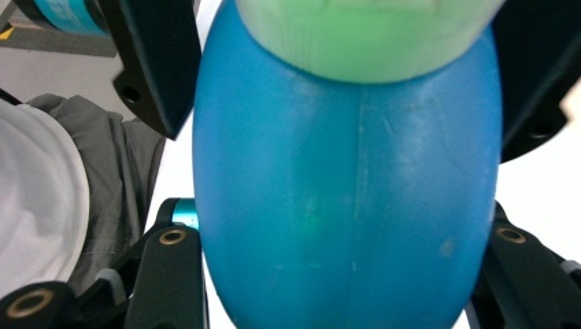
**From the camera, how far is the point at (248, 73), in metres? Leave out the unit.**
0.053

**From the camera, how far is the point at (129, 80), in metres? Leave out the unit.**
0.065

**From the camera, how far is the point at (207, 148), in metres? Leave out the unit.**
0.060

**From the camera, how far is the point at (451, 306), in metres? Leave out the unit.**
0.060

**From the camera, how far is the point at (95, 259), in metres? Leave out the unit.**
0.327

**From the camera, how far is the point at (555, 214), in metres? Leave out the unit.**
0.329

